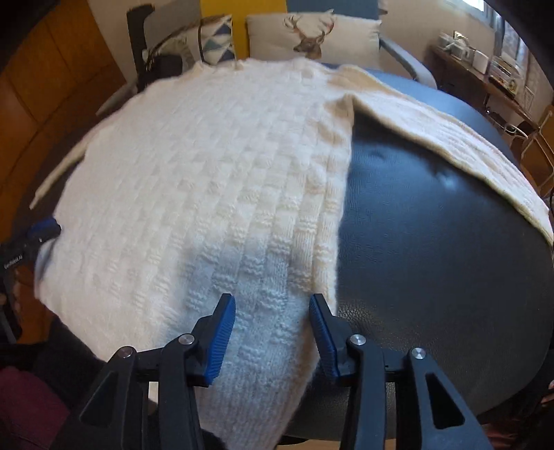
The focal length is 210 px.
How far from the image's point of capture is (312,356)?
0.334 feet

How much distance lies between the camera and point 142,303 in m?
0.121

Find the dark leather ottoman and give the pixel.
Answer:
[433,242]

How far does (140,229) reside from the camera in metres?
0.149

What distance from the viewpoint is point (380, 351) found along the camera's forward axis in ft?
0.215

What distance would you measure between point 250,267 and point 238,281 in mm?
11

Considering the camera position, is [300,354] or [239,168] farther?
[239,168]

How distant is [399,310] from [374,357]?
0.204 feet

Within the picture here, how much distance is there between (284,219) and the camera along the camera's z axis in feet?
0.454

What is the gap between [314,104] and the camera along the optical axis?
21.4cm

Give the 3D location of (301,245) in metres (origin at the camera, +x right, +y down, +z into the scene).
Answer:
(0.016, 0.003, 0.128)

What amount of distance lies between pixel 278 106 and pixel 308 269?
19.8 centimetres

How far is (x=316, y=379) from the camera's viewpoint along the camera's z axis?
9.8cm

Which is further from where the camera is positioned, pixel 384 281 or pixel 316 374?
pixel 384 281

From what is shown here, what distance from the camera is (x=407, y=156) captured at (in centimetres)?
16.2

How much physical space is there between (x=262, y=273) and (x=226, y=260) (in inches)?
0.96

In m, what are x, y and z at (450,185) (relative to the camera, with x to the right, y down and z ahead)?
(0.164, -0.052, 0.143)

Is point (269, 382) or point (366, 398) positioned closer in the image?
point (366, 398)
